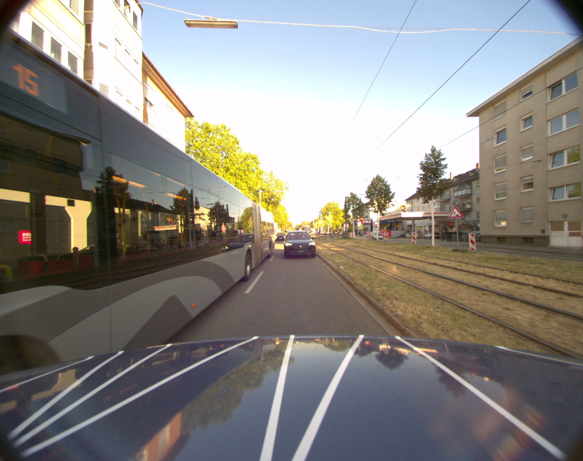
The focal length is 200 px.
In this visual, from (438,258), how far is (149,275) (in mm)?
13120

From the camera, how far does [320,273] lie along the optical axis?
7.99 metres

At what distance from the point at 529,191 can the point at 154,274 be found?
27.3m

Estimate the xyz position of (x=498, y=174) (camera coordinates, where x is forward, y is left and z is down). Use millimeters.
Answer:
(20402, -20528, -5837)

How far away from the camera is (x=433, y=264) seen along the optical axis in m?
9.55

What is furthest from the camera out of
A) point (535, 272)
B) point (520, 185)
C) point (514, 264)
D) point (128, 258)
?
point (520, 185)

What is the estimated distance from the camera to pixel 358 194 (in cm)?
3675

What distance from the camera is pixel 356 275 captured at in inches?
270

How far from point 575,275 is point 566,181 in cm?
1509

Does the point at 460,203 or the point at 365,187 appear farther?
the point at 460,203

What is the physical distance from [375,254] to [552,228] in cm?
1581

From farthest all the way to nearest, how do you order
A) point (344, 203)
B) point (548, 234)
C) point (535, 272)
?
point (344, 203), point (548, 234), point (535, 272)

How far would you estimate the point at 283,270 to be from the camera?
29.2ft

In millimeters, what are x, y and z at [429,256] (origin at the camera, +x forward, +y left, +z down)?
(12222, -8161, 1421)

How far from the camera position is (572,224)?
16.2 m

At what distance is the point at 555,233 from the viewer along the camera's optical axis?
16122mm

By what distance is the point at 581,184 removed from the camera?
1452cm

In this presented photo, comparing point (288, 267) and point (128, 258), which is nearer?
point (128, 258)

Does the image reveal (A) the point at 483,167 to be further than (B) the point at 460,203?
No

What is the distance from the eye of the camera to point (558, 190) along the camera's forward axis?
54.8ft

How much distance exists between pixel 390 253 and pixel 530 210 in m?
14.8

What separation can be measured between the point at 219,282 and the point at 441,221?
192ft

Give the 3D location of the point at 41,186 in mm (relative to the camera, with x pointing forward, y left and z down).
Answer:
(1310, 1606, -296)
